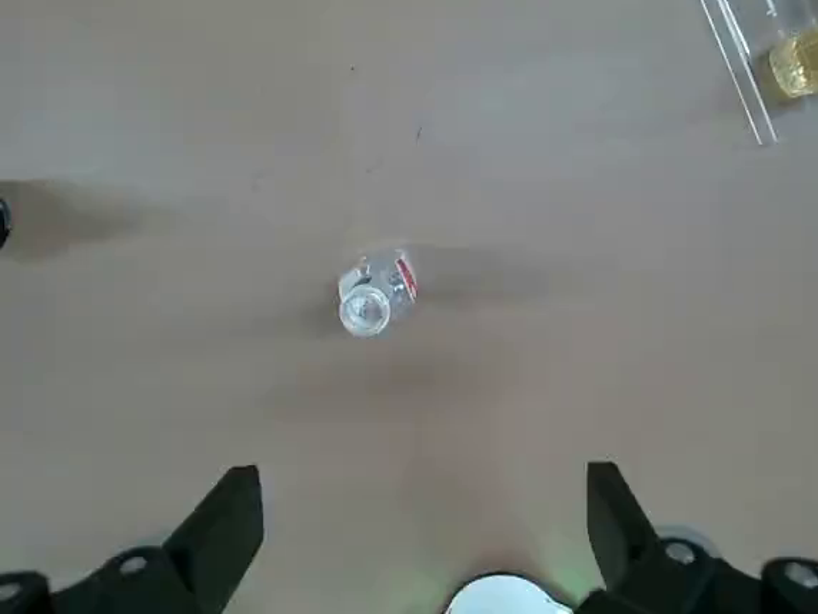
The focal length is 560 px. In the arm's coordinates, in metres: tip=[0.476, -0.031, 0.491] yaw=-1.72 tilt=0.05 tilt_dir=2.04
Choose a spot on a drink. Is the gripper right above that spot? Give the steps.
Drink: at (376, 288)
Going straight down, the gripper lands at: (469, 259)
Gap right in the image ≈ -0.074 m
Gap up in the image ≈ -0.002 m
Image right, in the arm's axes = (cos(yaw), sin(yaw)) = (cos(-1.72), sin(-1.72)) = (-0.149, -0.989)
Image up, in the arm's axes = (-sin(yaw), cos(yaw)) = (0.989, -0.149)
Move = gap right × image right + gap up × image up = -0.074 × (-0.149, -0.989) + (-0.002) × (0.989, -0.149) = (0.009, 0.073) m
Goal = tip + move = (0.476, -0.031) + (0.009, 0.073) = (0.485, 0.042) m
Distance to move = √(0.009² + 0.073²) = 0.074 m
Lined up (within 0.02 m)? 0.074 ≥ 0.02, so no
